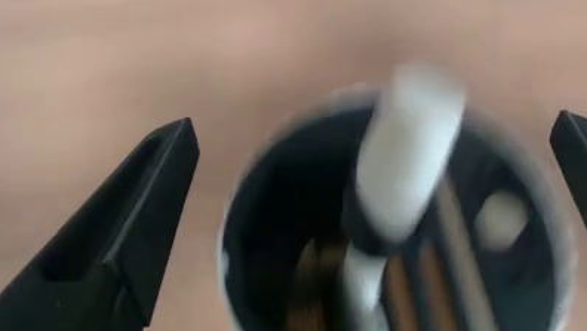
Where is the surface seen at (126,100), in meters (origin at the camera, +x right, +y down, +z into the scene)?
(-0.157, -0.063, 0.479)

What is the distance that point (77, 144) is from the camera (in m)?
0.466

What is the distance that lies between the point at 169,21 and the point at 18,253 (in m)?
0.260

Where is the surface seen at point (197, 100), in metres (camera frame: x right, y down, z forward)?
(-0.087, -0.062, 0.462)

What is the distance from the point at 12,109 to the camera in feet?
1.609

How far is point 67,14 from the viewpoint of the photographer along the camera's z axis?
0.532 m

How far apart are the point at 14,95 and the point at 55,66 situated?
4.8cm

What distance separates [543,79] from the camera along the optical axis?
0.427m

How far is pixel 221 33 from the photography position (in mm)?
500

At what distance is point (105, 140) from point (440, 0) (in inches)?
13.96

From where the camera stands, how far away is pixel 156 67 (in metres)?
0.491

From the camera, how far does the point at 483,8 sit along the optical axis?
468mm

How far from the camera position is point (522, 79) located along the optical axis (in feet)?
1.411

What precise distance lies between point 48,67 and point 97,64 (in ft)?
0.163

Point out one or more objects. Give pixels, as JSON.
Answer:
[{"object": "white-handled utensil", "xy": [405, 155]}]
